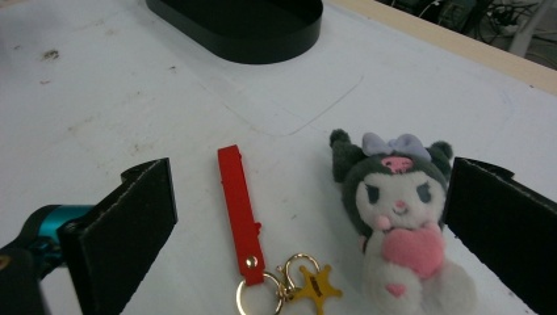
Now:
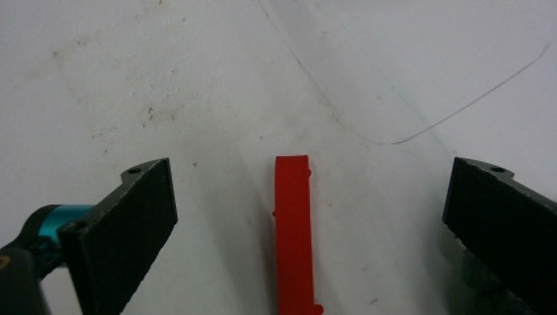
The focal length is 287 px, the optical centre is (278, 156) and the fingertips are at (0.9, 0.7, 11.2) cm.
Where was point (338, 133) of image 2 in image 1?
[255, 135]
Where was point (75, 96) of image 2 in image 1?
[84, 148]
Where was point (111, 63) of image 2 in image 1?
[108, 127]
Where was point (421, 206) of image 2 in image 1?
[312, 162]
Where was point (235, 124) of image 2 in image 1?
[192, 143]
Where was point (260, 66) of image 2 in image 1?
[204, 112]
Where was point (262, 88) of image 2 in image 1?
[206, 123]
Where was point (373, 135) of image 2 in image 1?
[276, 133]
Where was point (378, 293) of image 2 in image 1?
[296, 212]
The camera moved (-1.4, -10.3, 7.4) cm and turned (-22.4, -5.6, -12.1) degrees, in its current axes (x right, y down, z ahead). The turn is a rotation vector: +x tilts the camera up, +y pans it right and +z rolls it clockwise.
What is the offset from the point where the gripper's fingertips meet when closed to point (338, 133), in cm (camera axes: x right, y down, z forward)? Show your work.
Same point in image 1: (255, 135)
Lens distortion: small
Without the rotation = (255, 135) rotated by (22.4, 5.6, 12.1) degrees = (301, 11)
Shift in y = 11 - 133 = -122 px
Pixels from centre = 11 - 156 = -145 px
Depth = (focal length * move down - pixels from centre * move ahead) / shift = (287 * (-10.3) - (-145) * 7.4) / (-122) = (-2956.1 - (-1073)) / (-122) = -1883.1 / (-122) = 15.4 cm
Right of the camera = (x - centre x) * depth / focal length = (338 - 278) * 15.4 / 287 = 3.2 cm
Down from the camera = (y - centre y) * depth / focal length = (133 - 156) * 15.4 / 287 = -1.2 cm
Offset = (right, down, depth) - fingertips = (3.2, -1.2, 15.4) - (0.9, 0.7, 11.2) = (2.3, -1.9, 4.2) cm
Between the fingers? no
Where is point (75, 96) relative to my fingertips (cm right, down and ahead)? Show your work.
Same point in image 1: (84, 148)
Lens distortion: small
Without the rotation = (84, 148) rotated by (22.4, 5.6, 12.1) degrees = (121, -9)
Shift in y = -9 - 96 = -105 px
Pixels from centre = -9 - 156 = -165 px
Depth = (focal length * move down - pixels from centre * move ahead) / shift = (287 * (-10.3) - (-165) * 7.4) / (-105) = (-2956.1 - (-1221)) / (-105) = -1735.1 / (-105) = 16.5 cm
Right of the camera: about -11.8 cm
Down from the camera: about -3.6 cm
Offset = (right, down, depth) - fingertips = (-11.8, -3.6, 16.5) - (0.9, 0.7, 11.2) = (-12.7, -4.3, 5.3) cm
Between the fingers? no
